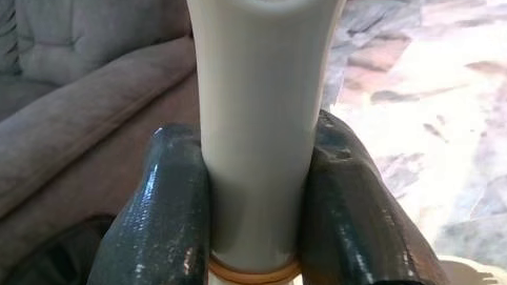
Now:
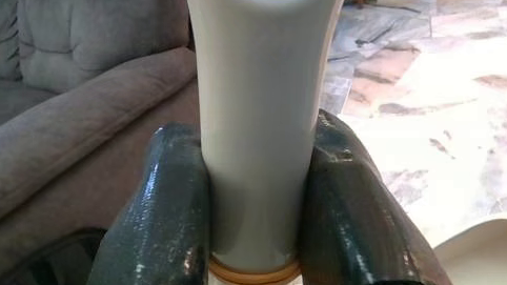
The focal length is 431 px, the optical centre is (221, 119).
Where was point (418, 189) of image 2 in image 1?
[414, 172]
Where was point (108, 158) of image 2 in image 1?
[118, 146]
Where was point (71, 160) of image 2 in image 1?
[82, 148]
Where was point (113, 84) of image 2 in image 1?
[119, 74]
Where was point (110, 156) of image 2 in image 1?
[120, 143]
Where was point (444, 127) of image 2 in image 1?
[437, 112]
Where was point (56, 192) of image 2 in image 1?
[68, 180]
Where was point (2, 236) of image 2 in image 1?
[18, 223]
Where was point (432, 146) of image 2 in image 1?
[426, 131]
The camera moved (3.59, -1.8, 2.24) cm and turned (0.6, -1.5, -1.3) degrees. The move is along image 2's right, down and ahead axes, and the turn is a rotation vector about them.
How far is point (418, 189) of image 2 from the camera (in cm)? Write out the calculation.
Match in image 1: (414, 172)
Lens distortion: small
Without the rotation = (414, 172) rotated by (-0.6, 1.5, 1.3) degrees = (427, 182)
Parallax in x = 427 - 418 = 9 px, too small to triangulate
Depth ≈ 119.6 cm
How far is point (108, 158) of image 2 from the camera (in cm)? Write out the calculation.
Match in image 1: (118, 146)
Lens distortion: small
Without the rotation = (118, 146) rotated by (-0.6, 1.5, 1.3) degrees = (129, 148)
Parallax in x = 129 - 108 = 21 px
Pixels from centre = 129 - 221 = -92 px
Depth = (focal length · move right - pixels from centre · move ahead) / parallax = (431 · 3.59 - (-92) · 2.24) / 21 = (1547.29 - (-206.08)) / 21 = 1753.37 / 21 = 83.5 cm
